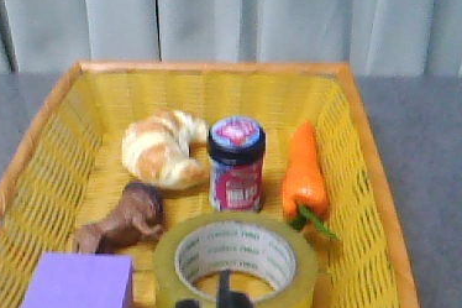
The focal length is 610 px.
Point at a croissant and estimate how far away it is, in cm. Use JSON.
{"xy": [163, 149], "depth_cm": 53.7}
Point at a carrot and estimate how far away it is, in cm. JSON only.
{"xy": [304, 177], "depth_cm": 50.7}
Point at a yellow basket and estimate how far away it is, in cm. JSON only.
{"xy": [373, 267], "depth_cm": 41.7}
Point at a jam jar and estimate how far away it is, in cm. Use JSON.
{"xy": [237, 162], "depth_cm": 48.5}
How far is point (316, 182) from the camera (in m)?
0.504
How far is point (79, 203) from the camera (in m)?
0.540
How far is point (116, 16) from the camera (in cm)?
74.9
